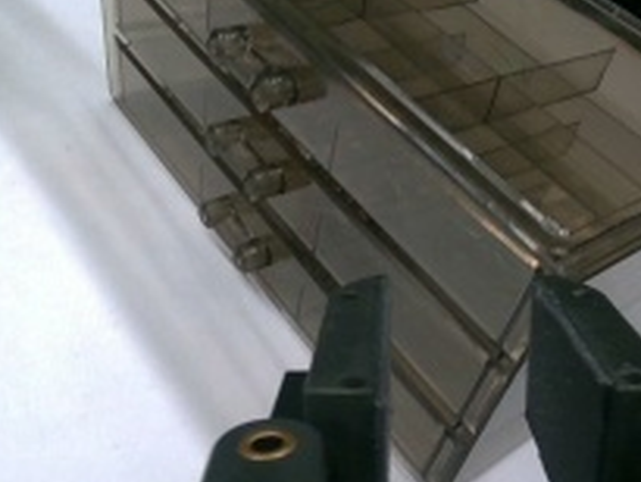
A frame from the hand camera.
**Question:** The spot at [551, 29] and the spot at [576, 151]: distance? [centimetres] Just the number.
**Answer:** 5.8

**Question:** How far is the spot at [576, 151] from me, looking through this camera? [centimetres] Just the number.
**Answer:** 24.5

**Question:** how far away is the spot at [242, 320] from the camera in this shot
[centimetres] Just the number.
**Answer:** 24.8

**Question:** Estimate how far from the lens the spot at [57, 292] is. [centimetres] Just the number.
**Answer:** 24.6

**Question:** Is the spot at [232, 211] further away from the camera than the spot at [279, 464]?
**Answer:** Yes

